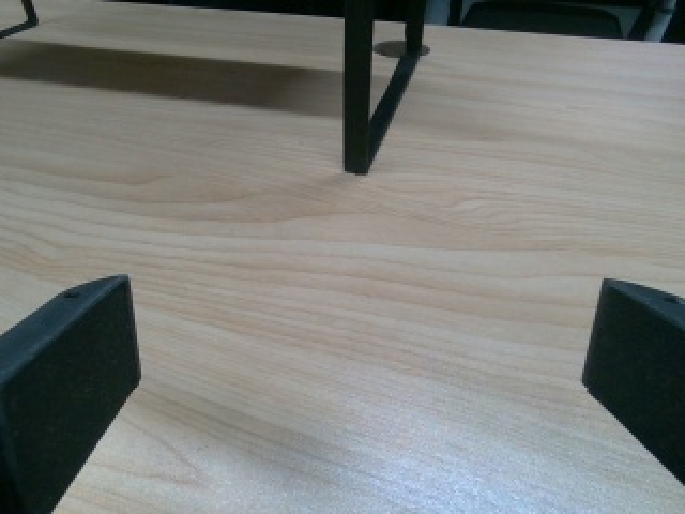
Question: How far is the spot at x=266, y=418 from me, looking through this camera, in mm?
Answer: 161 millimeters

Question: How far is the spot at x=459, y=155 from me, looking through this camera, in mm?
Answer: 311 millimeters

Question: How far is the spot at x=557, y=480 from me, looking through this camera, in mm?
Answer: 150 millimeters

Question: How far is the spot at x=499, y=223 from me, looking through this camera, in mm?
Answer: 254 millimeters

Question: How far is the spot at x=22, y=93 from me, looking through this camera, in mm?
Answer: 373 millimeters

Question: How far is the spot at x=542, y=245 from me, looking through this camera, in mm?
Answer: 241 millimeters

Question: Need depth of the spot at x=287, y=50 from the camera. I need it in mm.
Answer: 468 millimeters

